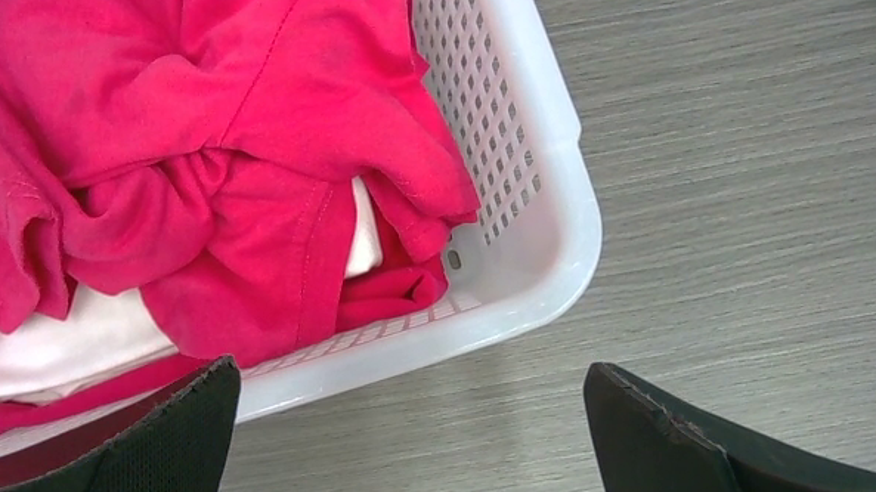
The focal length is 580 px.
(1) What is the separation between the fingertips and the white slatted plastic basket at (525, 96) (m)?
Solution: 0.117
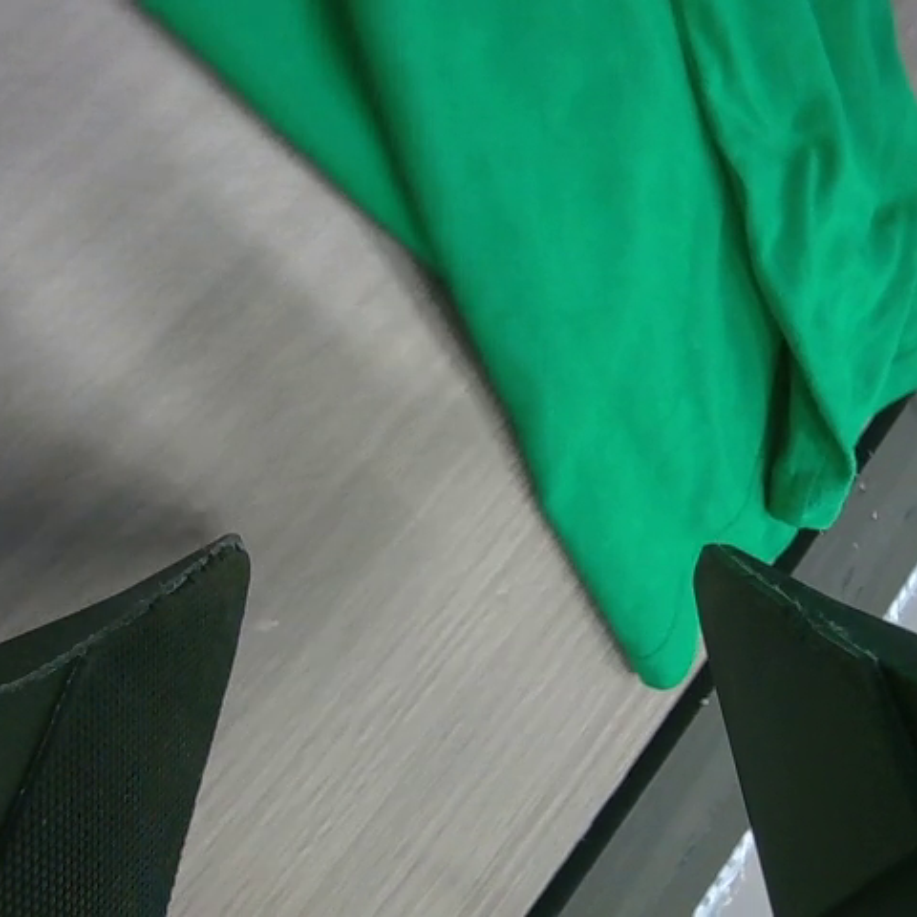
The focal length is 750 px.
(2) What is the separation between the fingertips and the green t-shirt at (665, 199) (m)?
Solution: 0.108
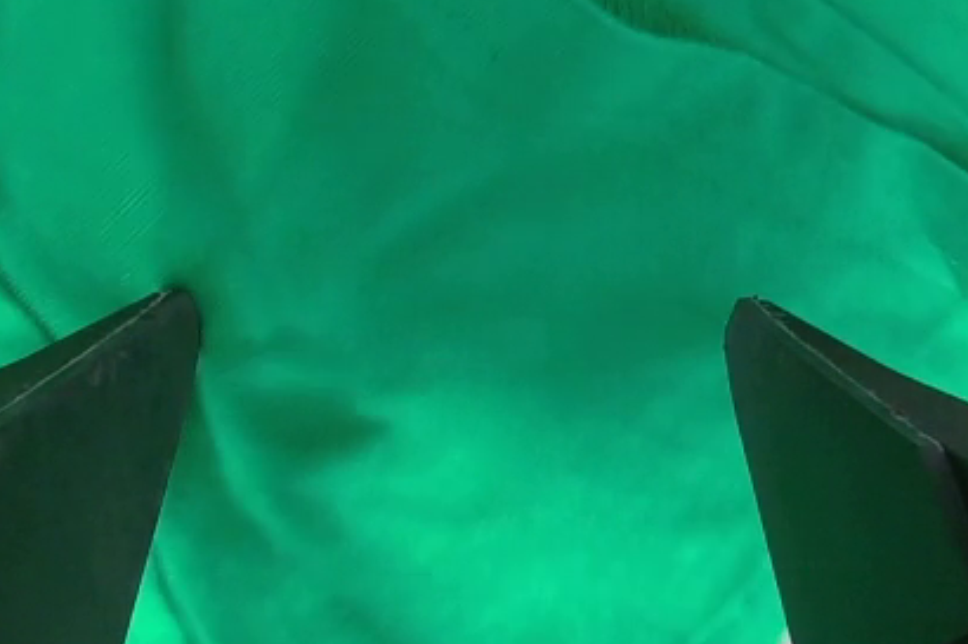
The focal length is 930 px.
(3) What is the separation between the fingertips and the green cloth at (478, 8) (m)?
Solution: 0.050
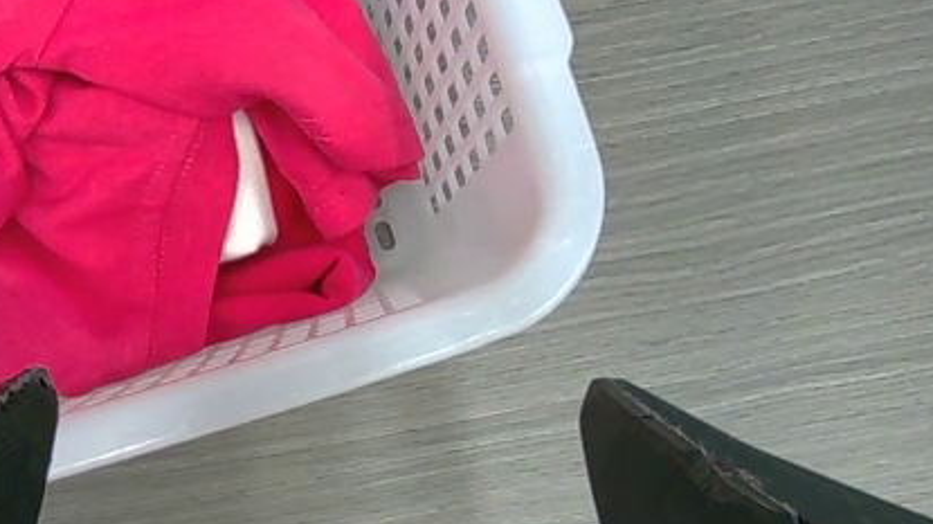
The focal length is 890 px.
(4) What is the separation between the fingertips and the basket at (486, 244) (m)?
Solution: 0.107
